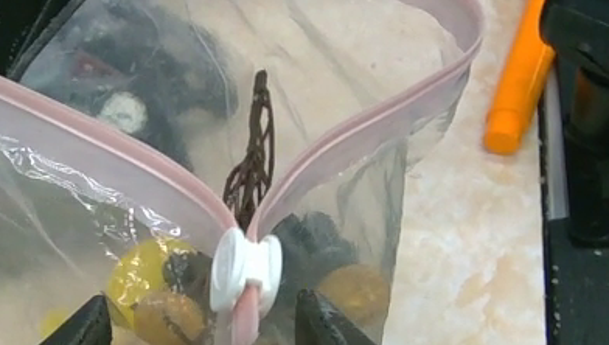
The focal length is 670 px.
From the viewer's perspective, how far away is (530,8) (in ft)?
1.916

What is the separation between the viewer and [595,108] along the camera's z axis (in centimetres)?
46.9

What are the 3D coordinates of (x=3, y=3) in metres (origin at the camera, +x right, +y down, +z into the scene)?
(-0.076, -0.043, 0.164)

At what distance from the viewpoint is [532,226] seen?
47.7cm

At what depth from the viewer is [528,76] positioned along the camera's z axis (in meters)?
0.535

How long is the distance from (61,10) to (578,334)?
358mm

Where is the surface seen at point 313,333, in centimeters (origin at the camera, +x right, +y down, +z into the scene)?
(0.1, 2.9, 12.0)

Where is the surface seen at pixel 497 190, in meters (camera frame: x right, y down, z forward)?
(0.135, 0.014, 0.502)

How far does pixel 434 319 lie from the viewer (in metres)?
0.440

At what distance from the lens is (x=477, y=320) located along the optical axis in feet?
1.426

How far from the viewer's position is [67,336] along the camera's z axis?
11.0 centimetres

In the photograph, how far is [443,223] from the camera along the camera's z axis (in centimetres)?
49.0

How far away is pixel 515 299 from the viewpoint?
44.1 centimetres

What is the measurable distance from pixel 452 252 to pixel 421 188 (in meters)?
0.061
